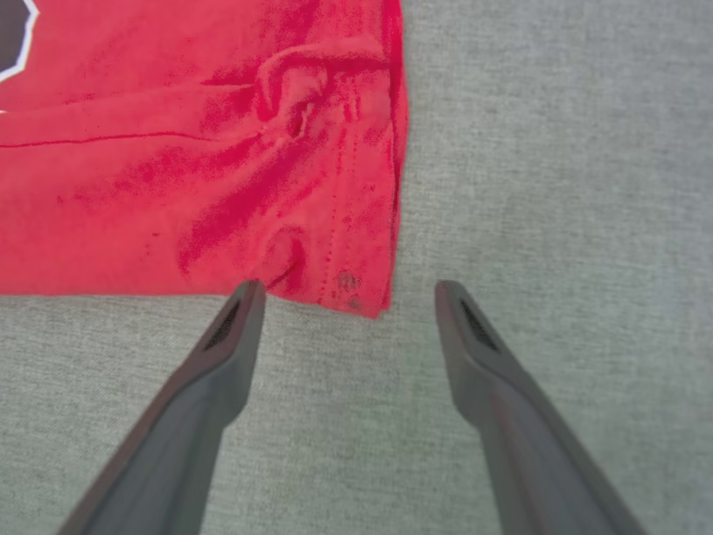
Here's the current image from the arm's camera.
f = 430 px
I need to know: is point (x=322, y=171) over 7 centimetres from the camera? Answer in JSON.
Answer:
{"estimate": true}
